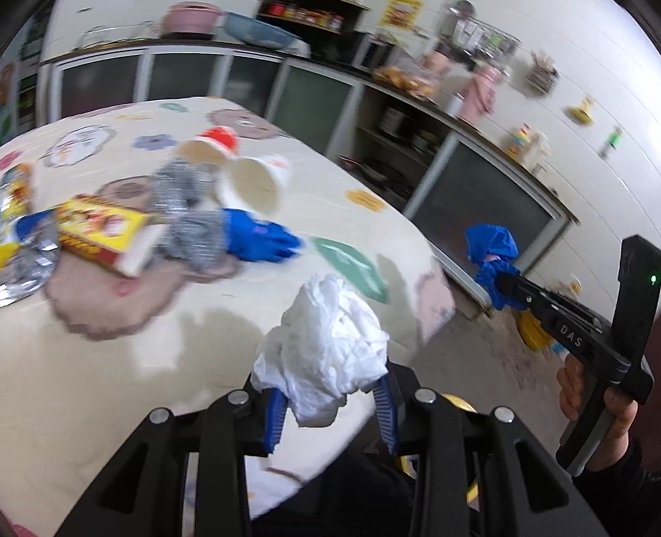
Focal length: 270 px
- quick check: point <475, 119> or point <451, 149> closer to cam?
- Point <451, 149>.
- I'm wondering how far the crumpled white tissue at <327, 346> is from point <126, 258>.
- 0.169 meters.
